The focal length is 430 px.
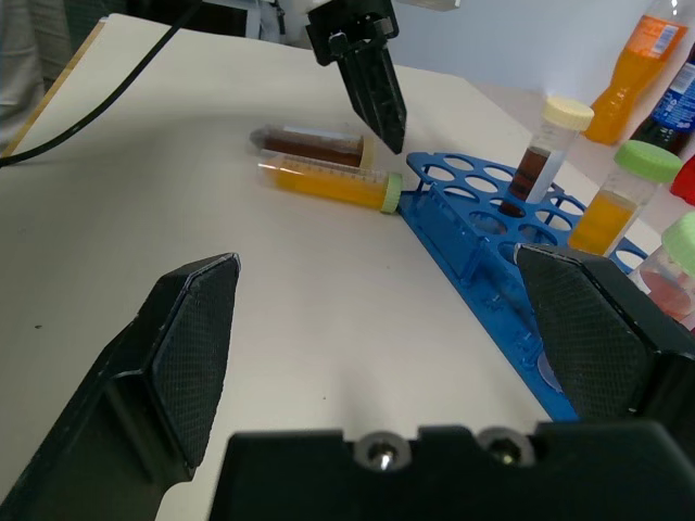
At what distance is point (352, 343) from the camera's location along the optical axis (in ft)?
0.783

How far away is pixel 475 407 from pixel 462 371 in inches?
0.88

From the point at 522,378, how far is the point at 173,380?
22.8cm

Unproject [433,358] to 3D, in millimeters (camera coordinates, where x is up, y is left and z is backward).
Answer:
(-57, -50, -245)

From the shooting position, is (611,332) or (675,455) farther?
(611,332)

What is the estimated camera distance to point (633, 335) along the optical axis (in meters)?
0.064

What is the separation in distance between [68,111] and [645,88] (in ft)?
2.425

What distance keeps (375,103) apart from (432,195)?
7.8 centimetres

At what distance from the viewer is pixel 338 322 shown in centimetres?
24.8

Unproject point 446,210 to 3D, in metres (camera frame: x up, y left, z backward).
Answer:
(0.034, -0.070, -0.304)

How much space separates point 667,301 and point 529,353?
0.260 ft

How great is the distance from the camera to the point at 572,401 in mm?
82

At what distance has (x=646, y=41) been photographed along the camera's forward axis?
60.0cm

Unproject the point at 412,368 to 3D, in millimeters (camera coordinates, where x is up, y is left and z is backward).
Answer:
(-60, -36, -235)

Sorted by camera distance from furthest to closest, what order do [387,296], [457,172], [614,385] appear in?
[457,172] > [387,296] > [614,385]

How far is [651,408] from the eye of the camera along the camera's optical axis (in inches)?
2.50

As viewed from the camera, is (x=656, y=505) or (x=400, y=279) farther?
(x=400, y=279)

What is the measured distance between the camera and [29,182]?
0.276 metres

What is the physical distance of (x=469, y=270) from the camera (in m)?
0.286

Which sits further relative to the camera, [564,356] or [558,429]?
[564,356]

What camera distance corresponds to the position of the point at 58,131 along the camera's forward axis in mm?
329

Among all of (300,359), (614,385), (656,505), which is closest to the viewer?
(656,505)

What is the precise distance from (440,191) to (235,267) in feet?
0.769
